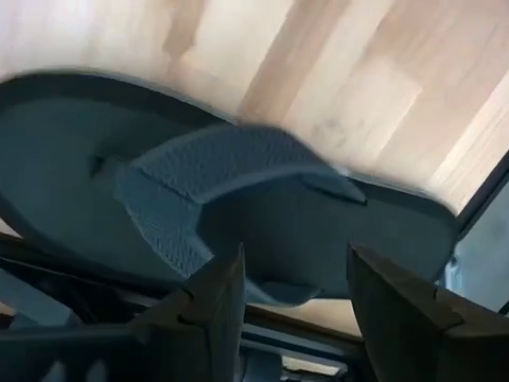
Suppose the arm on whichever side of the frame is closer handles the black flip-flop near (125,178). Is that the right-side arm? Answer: no
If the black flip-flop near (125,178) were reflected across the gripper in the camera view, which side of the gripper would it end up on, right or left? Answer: right
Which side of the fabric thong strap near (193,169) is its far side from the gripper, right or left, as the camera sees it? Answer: left
